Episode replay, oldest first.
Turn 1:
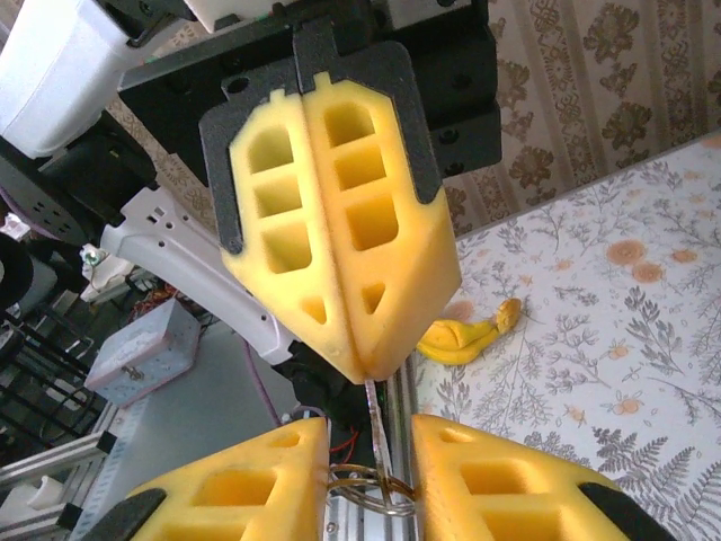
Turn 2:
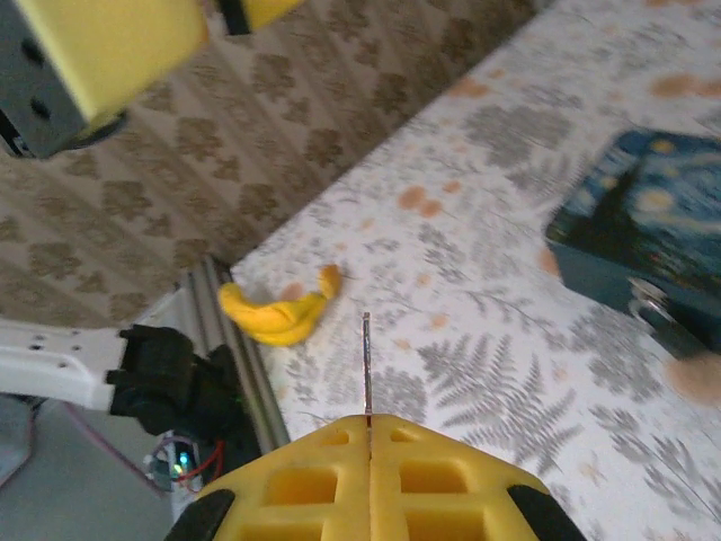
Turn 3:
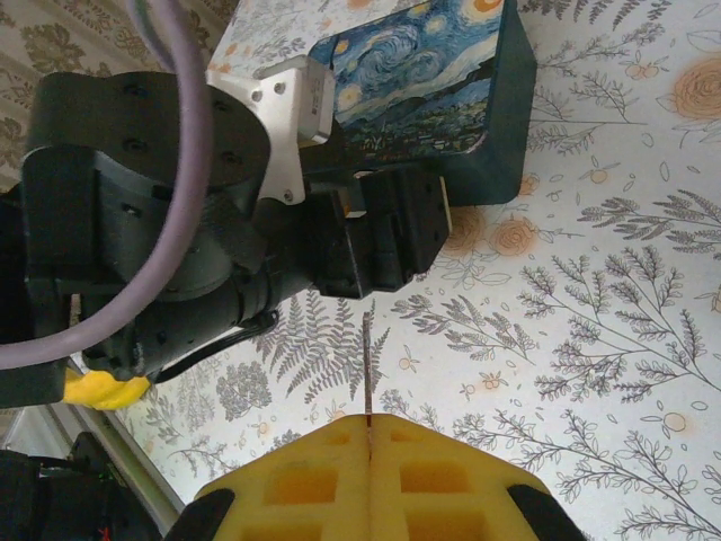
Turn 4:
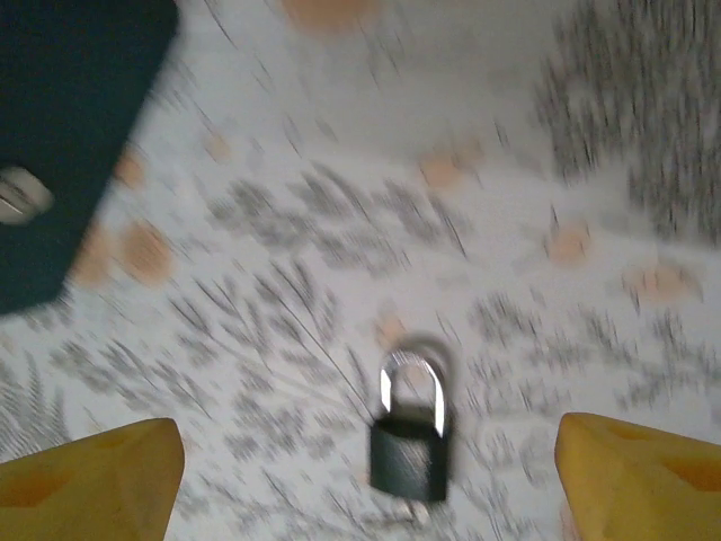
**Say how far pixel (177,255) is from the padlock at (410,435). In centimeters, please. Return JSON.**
{"estimate_cm": 12.5}

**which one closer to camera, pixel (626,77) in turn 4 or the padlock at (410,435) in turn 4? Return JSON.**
{"estimate": "pixel (626,77) in turn 4"}

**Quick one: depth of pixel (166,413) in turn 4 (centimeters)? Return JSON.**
{"estimate_cm": 22.0}

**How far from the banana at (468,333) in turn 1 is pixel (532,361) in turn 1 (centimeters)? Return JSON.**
{"estimate_cm": 7.2}

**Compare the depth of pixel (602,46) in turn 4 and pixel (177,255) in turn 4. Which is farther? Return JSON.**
{"estimate": "pixel (177,255) in turn 4"}

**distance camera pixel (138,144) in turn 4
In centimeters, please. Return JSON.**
{"estimate_cm": 18.9}

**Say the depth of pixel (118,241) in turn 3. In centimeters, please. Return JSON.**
{"estimate_cm": 13.8}

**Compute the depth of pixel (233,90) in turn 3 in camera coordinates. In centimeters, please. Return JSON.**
{"estimate_cm": 24.1}

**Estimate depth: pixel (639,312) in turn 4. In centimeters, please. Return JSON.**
{"estimate_cm": 13.6}

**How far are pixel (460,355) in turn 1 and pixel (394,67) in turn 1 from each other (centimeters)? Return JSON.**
{"estimate_cm": 42.1}

